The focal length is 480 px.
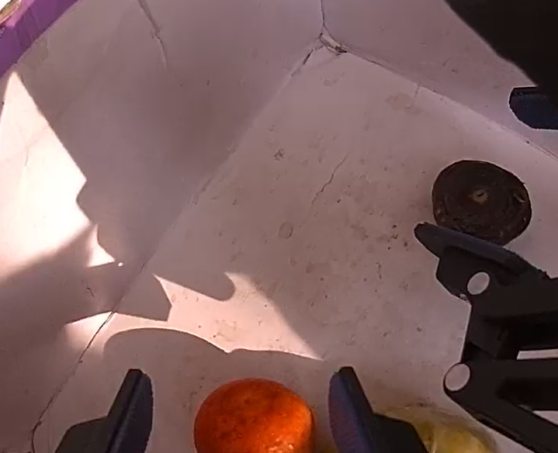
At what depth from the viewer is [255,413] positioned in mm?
132

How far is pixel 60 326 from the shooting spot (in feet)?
0.512

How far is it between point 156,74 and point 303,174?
0.076 metres

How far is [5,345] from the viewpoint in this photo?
0.133 m

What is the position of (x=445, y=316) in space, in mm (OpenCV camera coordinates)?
(64, 34, 174)

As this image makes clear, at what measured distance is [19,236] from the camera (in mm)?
127

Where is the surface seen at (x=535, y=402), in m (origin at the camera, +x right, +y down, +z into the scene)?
(0.057, 0.037, 0.088)

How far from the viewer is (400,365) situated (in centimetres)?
16.7

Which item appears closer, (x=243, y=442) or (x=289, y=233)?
(x=243, y=442)

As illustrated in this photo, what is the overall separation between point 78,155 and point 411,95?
0.155 m

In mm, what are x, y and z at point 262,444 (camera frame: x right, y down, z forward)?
(-4, 62, 127)

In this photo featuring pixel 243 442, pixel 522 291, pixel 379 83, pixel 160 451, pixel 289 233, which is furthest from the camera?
pixel 379 83

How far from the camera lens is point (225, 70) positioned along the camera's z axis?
0.608 ft

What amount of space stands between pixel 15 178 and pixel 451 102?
0.628 feet

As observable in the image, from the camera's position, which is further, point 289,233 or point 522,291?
point 289,233

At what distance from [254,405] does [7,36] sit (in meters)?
0.123

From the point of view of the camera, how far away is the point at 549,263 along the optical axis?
0.593ft

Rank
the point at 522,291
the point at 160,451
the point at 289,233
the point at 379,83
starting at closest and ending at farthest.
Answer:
1. the point at 522,291
2. the point at 160,451
3. the point at 289,233
4. the point at 379,83

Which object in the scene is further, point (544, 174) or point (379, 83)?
point (379, 83)

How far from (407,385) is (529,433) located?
0.085 m

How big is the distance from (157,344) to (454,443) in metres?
0.112

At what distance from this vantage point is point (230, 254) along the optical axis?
0.188m

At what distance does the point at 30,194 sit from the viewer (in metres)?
0.126
